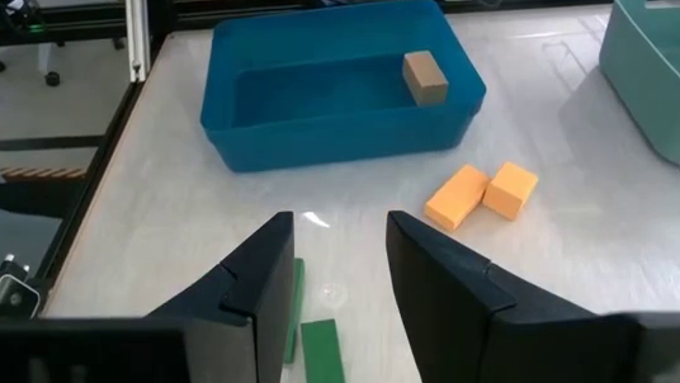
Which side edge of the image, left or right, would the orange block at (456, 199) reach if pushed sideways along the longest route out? left
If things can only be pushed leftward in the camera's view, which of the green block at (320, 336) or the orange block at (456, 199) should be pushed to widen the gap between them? the green block
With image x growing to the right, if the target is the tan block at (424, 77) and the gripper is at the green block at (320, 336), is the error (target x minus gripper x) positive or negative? positive
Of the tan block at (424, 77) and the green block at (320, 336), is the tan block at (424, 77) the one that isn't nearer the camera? yes
